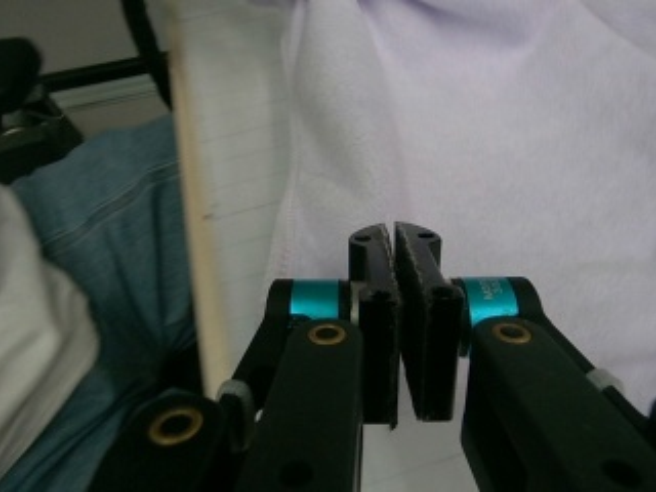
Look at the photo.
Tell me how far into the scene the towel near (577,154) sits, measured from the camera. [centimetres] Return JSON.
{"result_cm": 22.6}
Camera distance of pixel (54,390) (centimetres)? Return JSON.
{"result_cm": 27.4}
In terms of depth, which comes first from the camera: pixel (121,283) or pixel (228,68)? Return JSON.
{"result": "pixel (228,68)"}
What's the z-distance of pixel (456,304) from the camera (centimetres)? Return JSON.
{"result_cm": 7.8}
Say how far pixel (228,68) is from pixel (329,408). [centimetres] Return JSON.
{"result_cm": 28.9}
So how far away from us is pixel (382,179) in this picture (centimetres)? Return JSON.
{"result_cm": 17.9}
